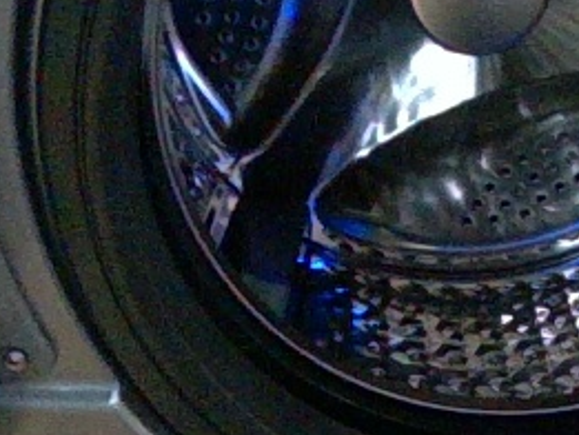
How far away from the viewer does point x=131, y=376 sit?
approximately 14 inches
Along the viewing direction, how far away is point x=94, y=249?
approximately 13 inches
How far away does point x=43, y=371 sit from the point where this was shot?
approximately 14 inches
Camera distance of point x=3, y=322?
approximately 13 inches
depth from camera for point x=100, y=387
approximately 14 inches
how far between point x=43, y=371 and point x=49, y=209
approximately 3 inches
